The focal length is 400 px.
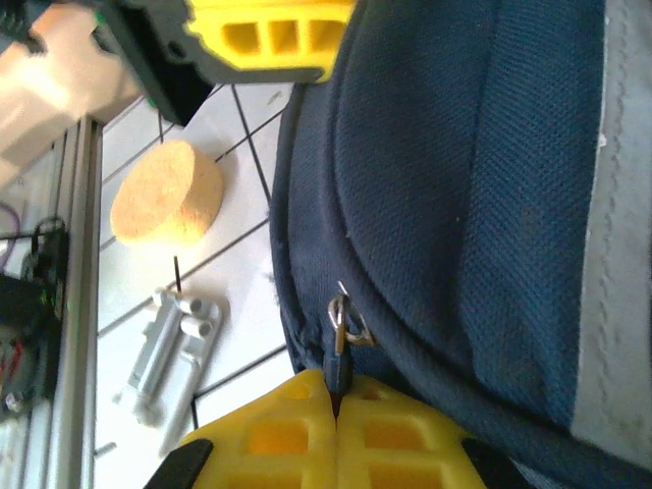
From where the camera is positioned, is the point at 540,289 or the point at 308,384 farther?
the point at 308,384

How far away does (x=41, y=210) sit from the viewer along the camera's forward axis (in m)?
0.527

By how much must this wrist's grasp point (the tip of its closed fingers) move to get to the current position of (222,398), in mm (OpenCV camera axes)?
(-69, 63, 167)

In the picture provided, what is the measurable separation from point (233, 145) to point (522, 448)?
35.3cm

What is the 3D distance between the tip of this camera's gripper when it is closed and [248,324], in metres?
0.191

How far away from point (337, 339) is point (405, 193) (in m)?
0.031

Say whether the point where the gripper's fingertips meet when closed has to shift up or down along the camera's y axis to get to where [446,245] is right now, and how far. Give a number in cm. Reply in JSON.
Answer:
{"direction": "up", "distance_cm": 3.5}

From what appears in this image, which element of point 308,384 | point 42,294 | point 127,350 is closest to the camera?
point 308,384

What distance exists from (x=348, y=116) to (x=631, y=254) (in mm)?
54

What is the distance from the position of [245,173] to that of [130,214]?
10.3 centimetres

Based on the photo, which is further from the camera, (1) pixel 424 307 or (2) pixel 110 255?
(2) pixel 110 255

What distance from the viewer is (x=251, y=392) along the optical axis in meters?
0.251

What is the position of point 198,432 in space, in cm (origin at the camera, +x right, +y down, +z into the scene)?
(-2.1, 3.1, 6.6)

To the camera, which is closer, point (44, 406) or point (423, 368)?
point (423, 368)

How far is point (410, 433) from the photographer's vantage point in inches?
2.76

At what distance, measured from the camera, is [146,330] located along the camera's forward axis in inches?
11.61

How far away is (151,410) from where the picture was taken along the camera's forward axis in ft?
0.866

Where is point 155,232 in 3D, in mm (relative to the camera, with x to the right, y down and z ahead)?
(-134, -13, 316)

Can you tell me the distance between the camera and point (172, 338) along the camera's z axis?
0.919 ft

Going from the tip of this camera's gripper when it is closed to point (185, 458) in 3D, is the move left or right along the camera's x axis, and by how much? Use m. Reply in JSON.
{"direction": "left", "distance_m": 0.023}

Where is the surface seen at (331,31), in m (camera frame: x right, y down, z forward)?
(0.002, -0.059, 0.108)

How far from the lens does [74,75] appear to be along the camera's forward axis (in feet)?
1.774

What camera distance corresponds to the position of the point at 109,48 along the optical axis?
0.122 meters

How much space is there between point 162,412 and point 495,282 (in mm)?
259

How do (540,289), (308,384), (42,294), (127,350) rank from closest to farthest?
(540,289), (308,384), (127,350), (42,294)

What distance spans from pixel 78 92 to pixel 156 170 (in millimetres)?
327

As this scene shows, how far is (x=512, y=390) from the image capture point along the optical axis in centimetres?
6.0
